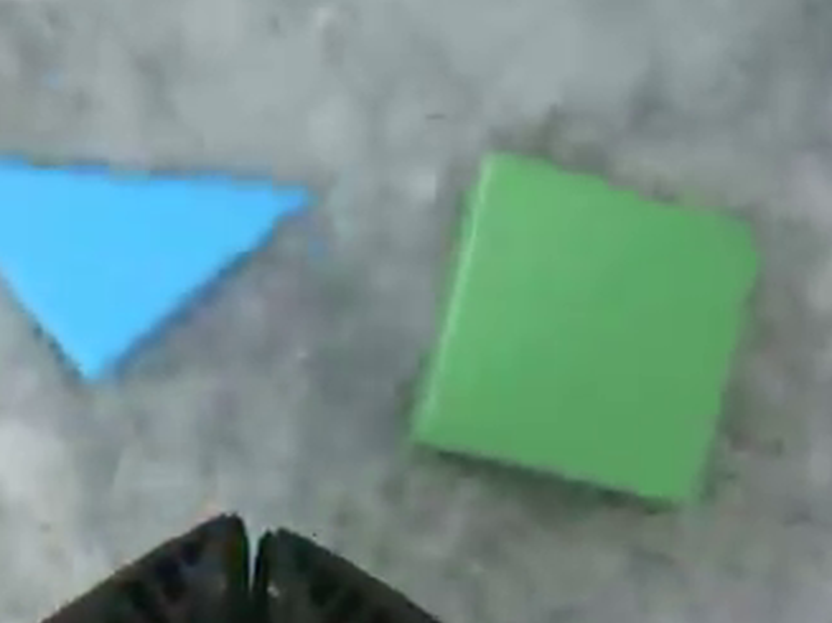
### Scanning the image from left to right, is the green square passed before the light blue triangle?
no

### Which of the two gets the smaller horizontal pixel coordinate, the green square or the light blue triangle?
the light blue triangle

